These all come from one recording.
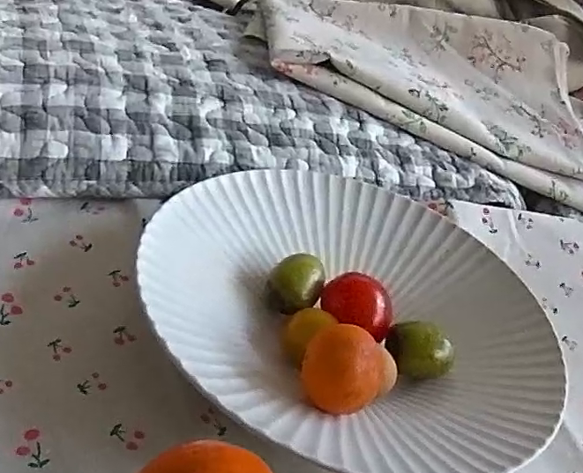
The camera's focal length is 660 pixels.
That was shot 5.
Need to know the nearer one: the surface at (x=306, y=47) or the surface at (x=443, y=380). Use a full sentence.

In this photo, of the surface at (x=306, y=47) and the surface at (x=443, y=380), the one closer to the camera is the surface at (x=443, y=380).

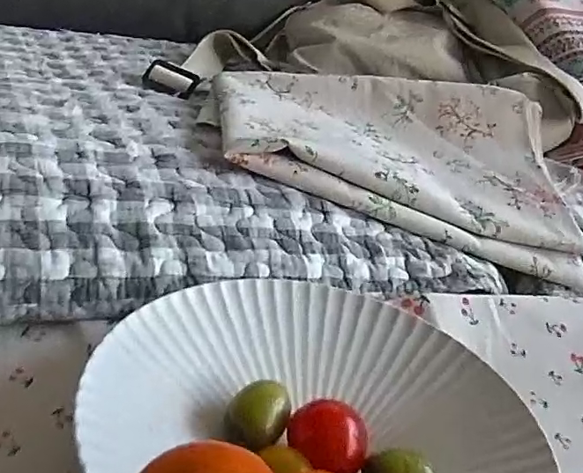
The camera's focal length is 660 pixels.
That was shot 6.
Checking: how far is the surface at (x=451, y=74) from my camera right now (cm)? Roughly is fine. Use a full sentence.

Along the camera's viewing axis, the surface at (x=451, y=74) is 66cm out.

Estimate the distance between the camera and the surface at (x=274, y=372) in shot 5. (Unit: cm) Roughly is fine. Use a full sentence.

The surface at (x=274, y=372) in shot 5 lies at roughly 28cm from the camera.

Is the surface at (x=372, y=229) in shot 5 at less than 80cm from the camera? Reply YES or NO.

YES

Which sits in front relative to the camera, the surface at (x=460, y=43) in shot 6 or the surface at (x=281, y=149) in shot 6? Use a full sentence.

Comparing the surface at (x=460, y=43) in shot 6 and the surface at (x=281, y=149) in shot 6, the smaller distance from the camera belongs to the surface at (x=281, y=149) in shot 6.

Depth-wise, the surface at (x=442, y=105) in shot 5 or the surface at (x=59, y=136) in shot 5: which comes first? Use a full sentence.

Comparing how far the surface at (x=442, y=105) in shot 5 and the surface at (x=59, y=136) in shot 5 are from the camera, the nearer is the surface at (x=59, y=136) in shot 5.

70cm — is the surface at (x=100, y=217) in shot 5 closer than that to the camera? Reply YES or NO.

YES

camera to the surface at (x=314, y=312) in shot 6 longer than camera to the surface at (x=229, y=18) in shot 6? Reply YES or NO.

NO

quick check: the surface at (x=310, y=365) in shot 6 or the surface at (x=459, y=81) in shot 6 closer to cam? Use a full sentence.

Of the surface at (x=459, y=81) in shot 6 and the surface at (x=310, y=365) in shot 6, the one nearer the lens is the surface at (x=310, y=365) in shot 6.

